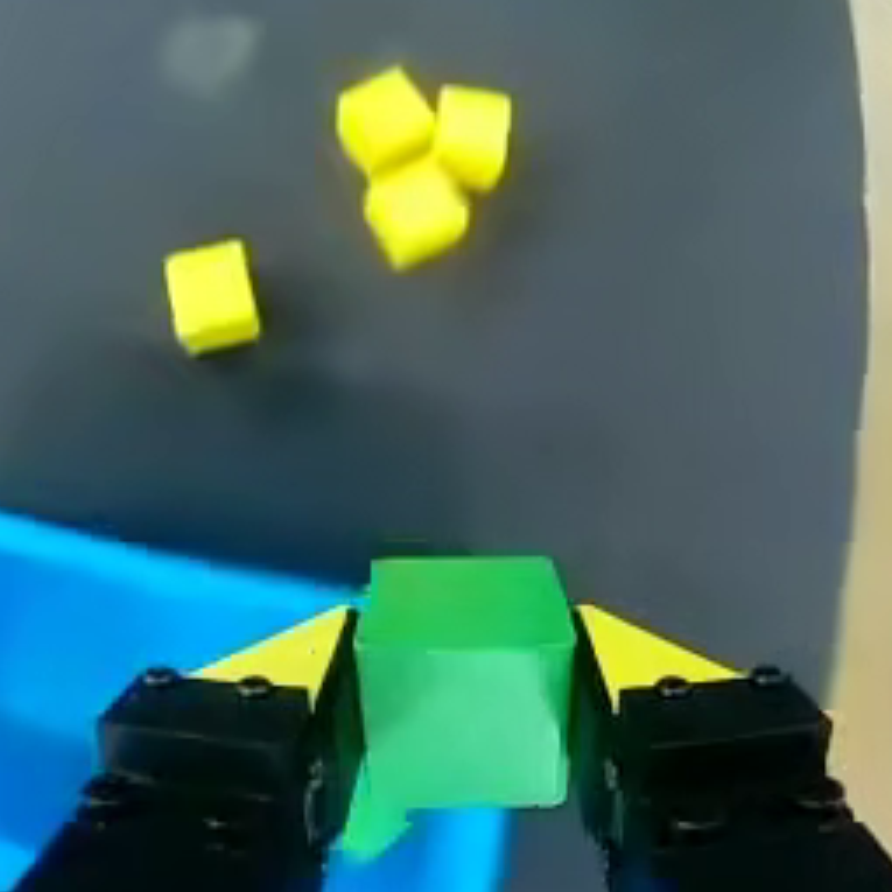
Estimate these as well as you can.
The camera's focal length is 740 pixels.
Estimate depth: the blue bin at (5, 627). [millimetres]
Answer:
~240 mm
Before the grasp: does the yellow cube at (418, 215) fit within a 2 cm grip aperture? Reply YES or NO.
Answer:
NO
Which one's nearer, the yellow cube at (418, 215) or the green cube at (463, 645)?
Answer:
the green cube
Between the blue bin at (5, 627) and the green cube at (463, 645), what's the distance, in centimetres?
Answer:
~25.0 cm
